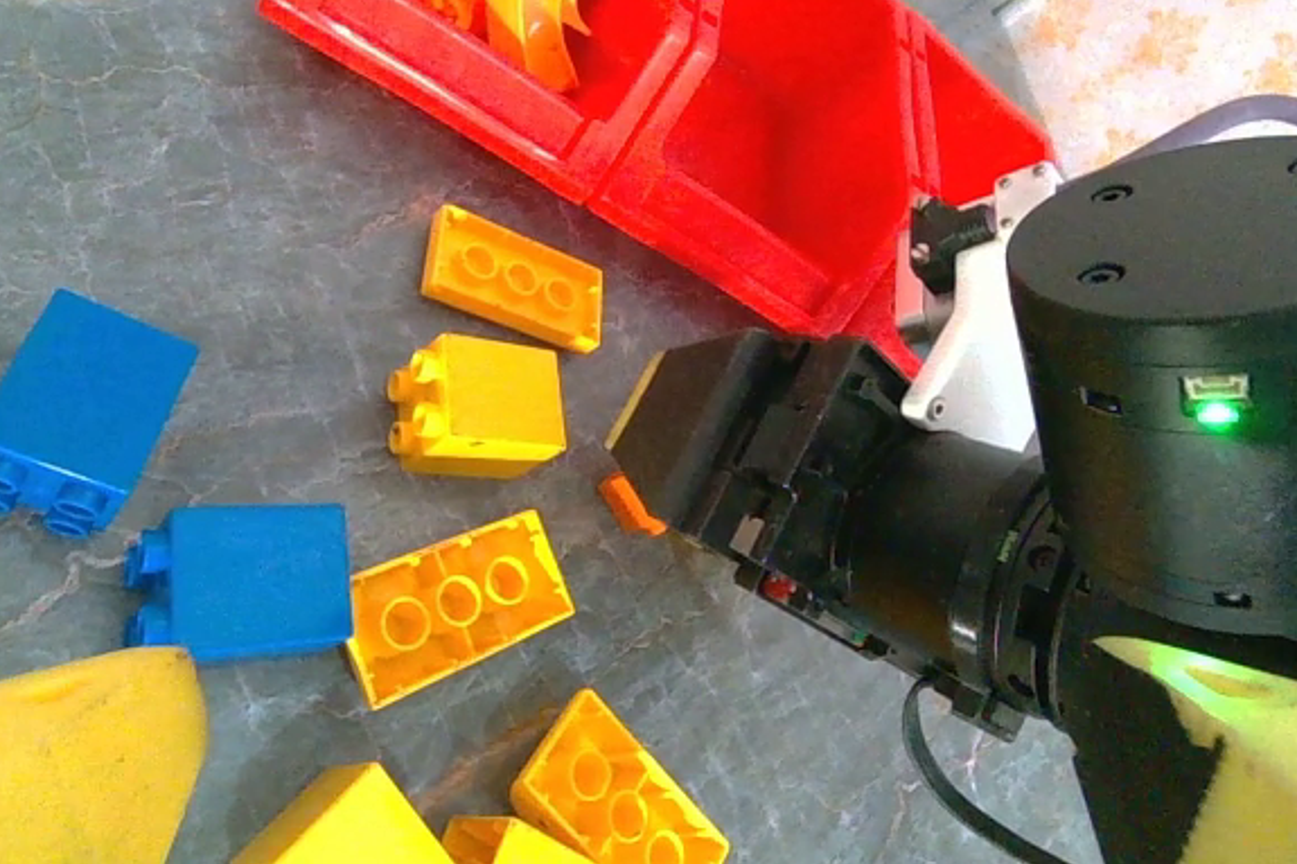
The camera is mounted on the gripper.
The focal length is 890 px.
<question>What's the z-distance of the blue brick at (59, 443) from the camera? Say it as you would aloud.</question>
<answer>eighteen centimetres</answer>
<question>For a 1.4 centimetres opening, is the yellow lego at (465, 596) narrow enough?</question>
<answer>no</answer>
<question>distance the yellow brick at (486, 269) and the blue brick at (59, 443)
Say it as you would aloud.</question>
<answer>fourteen centimetres</answer>
<question>What length does the yellow brick at (486, 269) have? Say it as you would aloud.</question>
<answer>seven centimetres</answer>
